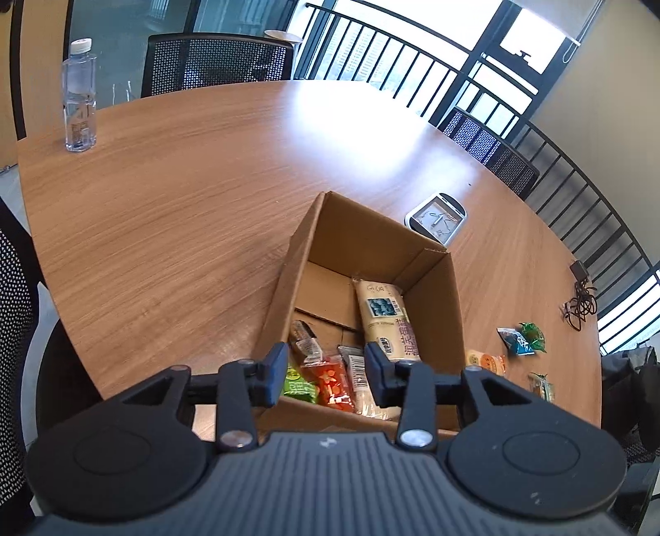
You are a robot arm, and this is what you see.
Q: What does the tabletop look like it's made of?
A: It looks like wood or a wood-effect laminate with a light brown grain.
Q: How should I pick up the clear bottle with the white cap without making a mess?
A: Check that the cap is tight, then grip it gently around the middle and keep it upright.
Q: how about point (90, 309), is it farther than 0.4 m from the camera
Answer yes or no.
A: no
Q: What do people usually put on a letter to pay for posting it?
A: A postage stamp
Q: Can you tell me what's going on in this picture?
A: A dark gripper is held over an open box of packaged snacks on a wooden table, with more small packets, a bottle and a black cable around it and mesh-backed chairs nearby.
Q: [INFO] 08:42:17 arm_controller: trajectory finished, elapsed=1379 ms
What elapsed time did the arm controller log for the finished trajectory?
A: The logged elapsed time was 1379 ms.
